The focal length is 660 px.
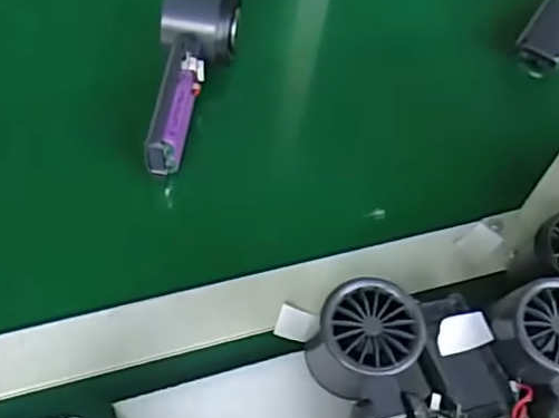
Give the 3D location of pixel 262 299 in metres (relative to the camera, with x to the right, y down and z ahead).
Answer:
(-0.011, 0.058, 0.420)

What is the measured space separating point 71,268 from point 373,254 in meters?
0.48

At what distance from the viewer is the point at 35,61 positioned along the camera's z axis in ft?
2.29

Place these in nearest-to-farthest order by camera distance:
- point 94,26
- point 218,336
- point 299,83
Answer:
1. point 218,336
2. point 94,26
3. point 299,83

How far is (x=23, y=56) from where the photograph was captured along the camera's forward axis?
0.69m

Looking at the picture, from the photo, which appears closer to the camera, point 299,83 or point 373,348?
point 373,348

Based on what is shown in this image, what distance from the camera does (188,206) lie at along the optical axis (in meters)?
0.84

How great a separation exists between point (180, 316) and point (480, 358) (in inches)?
6.98

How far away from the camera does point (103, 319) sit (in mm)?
396

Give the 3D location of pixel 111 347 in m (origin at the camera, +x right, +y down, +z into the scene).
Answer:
(-0.102, 0.084, 0.388)

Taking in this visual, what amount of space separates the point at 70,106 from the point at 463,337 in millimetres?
524

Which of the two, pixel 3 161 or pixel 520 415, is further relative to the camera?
pixel 3 161

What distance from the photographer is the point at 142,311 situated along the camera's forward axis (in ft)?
1.32

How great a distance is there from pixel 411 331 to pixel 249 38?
545 mm

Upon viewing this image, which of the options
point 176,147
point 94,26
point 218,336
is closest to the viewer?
point 218,336

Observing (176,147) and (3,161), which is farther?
(3,161)

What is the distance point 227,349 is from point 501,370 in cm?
15.6

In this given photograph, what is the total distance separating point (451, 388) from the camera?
14.36 inches

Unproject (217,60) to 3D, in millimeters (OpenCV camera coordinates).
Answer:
(-50, -113, 527)

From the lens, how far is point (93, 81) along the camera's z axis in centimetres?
73.7

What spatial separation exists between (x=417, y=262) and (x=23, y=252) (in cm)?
50.6

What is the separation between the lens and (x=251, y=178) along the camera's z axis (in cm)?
87.7

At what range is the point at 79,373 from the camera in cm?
37.8
